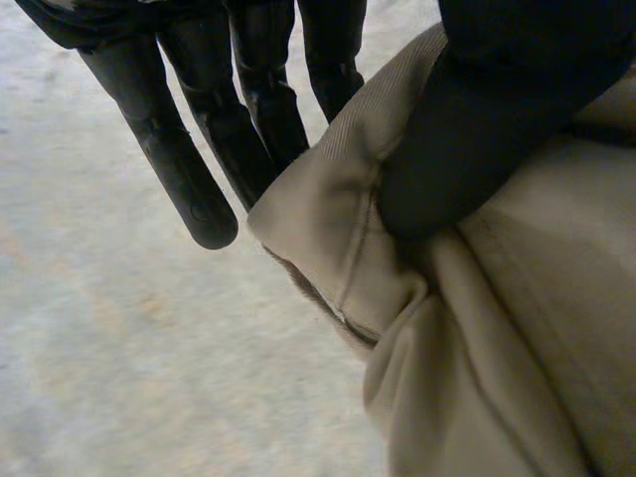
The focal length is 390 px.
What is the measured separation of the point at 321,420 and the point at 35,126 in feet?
1.877

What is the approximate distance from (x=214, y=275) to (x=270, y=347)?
0.122m

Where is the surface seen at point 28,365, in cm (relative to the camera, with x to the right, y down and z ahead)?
(-37.3, 15.9, 49.6)

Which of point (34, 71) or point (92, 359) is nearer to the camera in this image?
point (92, 359)

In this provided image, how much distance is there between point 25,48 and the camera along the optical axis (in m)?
0.575

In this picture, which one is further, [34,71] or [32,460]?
[34,71]

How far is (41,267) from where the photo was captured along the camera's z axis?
1.699ft

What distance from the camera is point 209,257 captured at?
1.743 ft

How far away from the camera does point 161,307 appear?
0.516m

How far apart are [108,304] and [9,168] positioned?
24.4 centimetres

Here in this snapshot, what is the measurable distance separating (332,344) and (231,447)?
181 millimetres

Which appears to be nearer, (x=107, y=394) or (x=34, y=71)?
(x=107, y=394)

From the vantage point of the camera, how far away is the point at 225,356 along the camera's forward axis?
0.510 meters

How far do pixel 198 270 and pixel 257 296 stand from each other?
0.088 meters

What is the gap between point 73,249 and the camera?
1.719 ft

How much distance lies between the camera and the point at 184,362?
1.659 feet

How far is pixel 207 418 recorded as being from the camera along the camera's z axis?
1.623 feet

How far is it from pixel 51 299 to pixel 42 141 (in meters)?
0.226

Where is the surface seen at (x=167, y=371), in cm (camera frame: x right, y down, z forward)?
(-19.6, 16.8, 50.3)

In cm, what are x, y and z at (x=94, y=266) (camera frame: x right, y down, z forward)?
(-30.2, 3.4, 52.2)

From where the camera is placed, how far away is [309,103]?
585 millimetres
